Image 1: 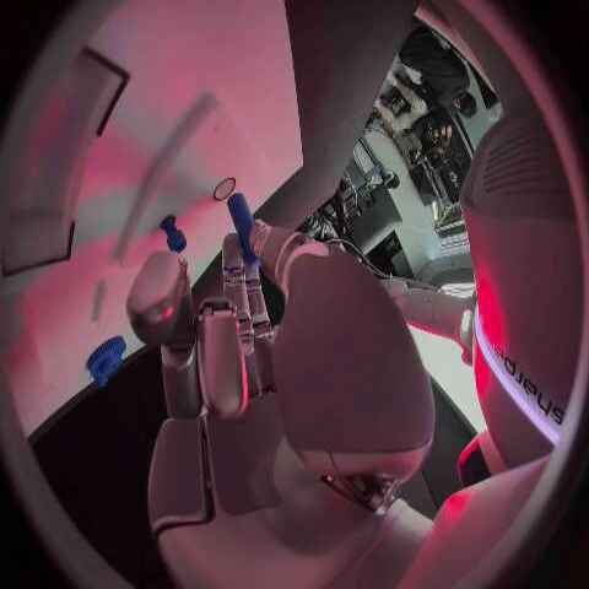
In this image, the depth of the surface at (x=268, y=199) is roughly 231 mm.
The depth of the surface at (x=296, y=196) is 318 mm.
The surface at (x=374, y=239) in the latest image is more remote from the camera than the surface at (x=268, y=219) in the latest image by 1045 mm.
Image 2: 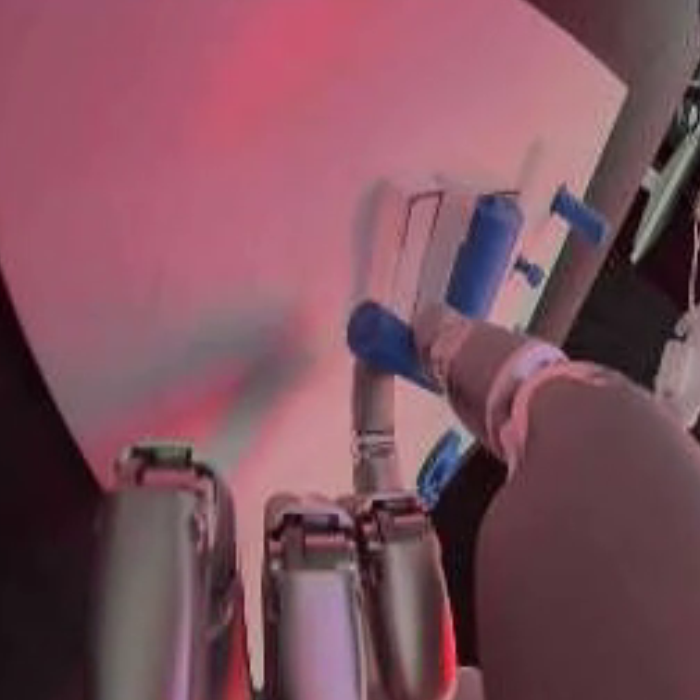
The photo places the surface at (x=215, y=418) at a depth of 124 mm.
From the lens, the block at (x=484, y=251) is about 155 mm away.
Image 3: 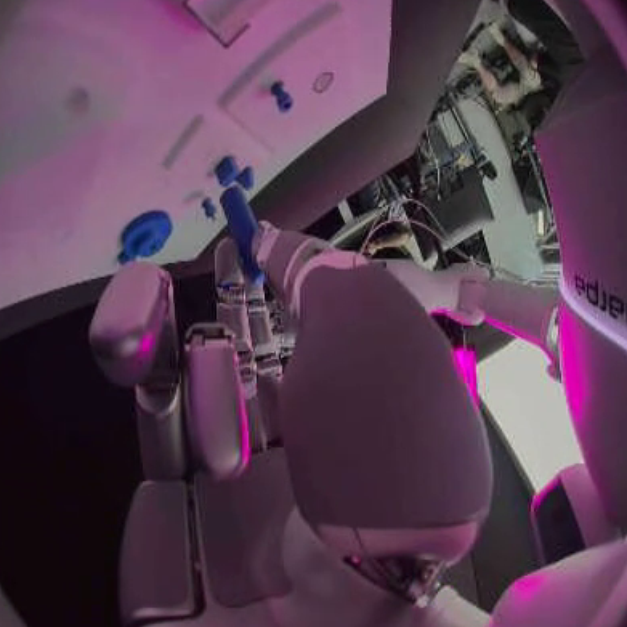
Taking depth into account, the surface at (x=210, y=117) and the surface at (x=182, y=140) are 28 mm apart.
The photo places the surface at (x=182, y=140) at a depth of 138 mm.
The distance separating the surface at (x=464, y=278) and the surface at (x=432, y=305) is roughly 111 mm.
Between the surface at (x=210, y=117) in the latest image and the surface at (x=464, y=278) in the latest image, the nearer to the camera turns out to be the surface at (x=210, y=117) in the latest image.
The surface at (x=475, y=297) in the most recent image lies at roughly 418 mm from the camera.
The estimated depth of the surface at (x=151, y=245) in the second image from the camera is 86 mm.
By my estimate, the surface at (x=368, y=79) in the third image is 193 mm from the camera.
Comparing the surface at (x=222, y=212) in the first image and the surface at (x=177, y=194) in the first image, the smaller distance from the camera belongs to the surface at (x=177, y=194) in the first image.
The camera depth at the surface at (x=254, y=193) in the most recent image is 308 mm.
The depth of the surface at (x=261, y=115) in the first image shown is 91 mm.
